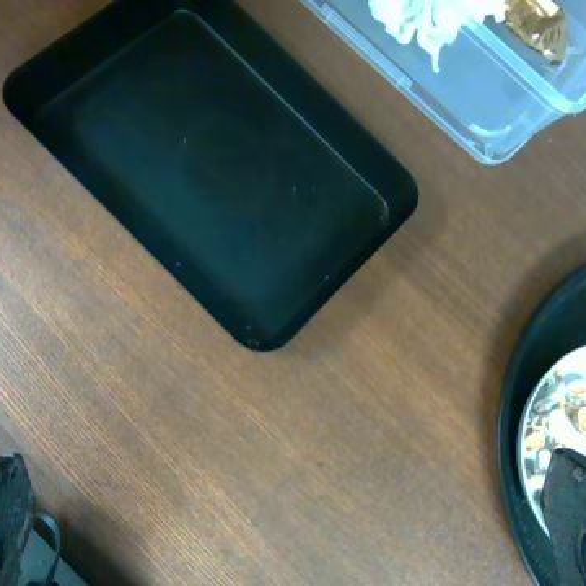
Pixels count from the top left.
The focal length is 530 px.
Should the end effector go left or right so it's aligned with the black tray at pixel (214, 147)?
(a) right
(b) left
b
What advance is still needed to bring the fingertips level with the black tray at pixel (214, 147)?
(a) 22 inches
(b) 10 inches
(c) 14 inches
c
